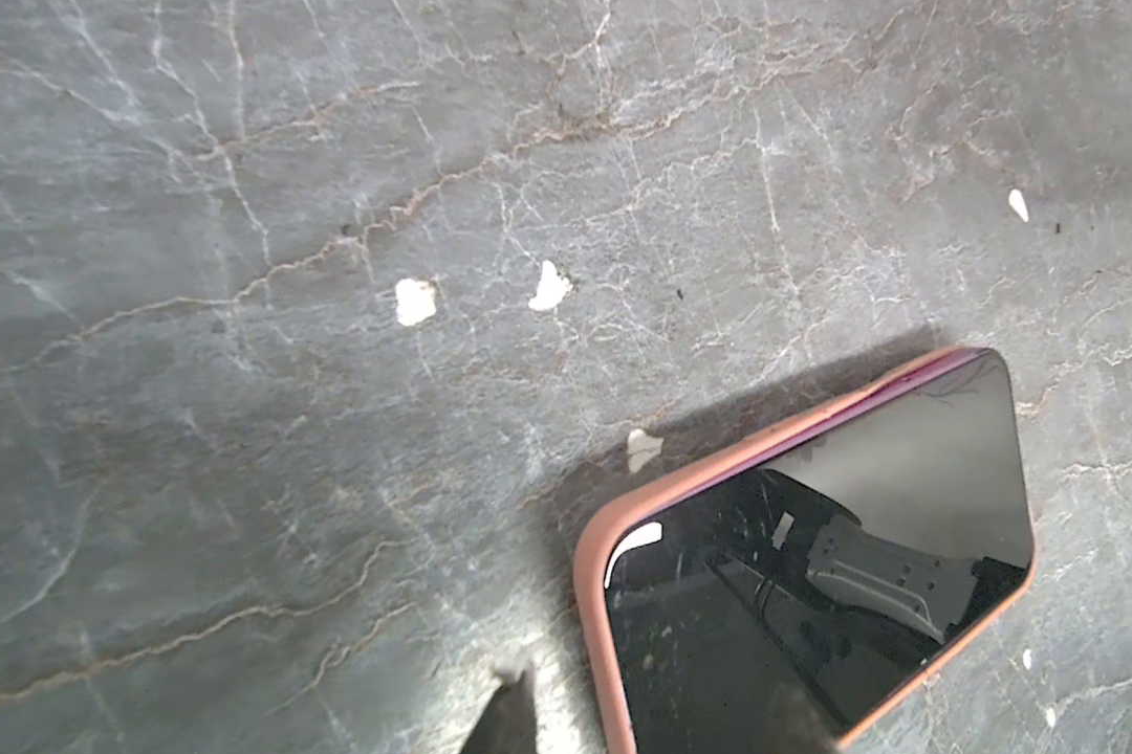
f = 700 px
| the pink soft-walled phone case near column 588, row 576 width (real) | 78 millimetres. |
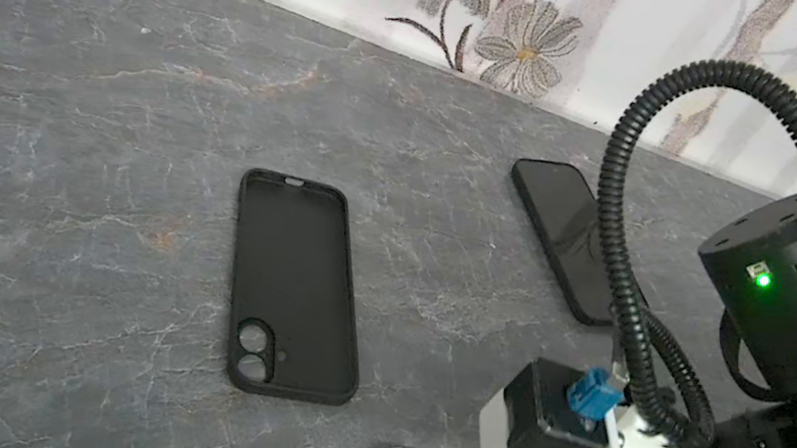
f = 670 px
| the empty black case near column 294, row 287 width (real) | 77 millimetres. |
